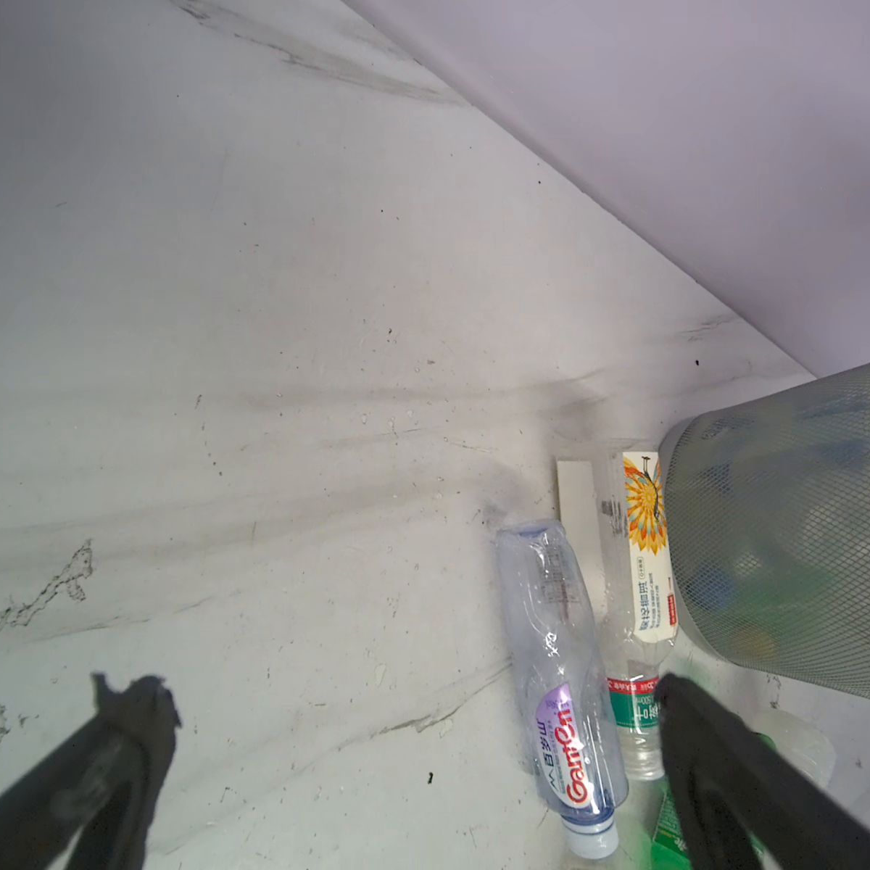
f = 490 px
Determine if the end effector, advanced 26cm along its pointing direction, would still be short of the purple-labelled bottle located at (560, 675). no
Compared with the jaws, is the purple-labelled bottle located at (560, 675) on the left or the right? right
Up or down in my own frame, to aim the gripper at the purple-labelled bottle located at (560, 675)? down
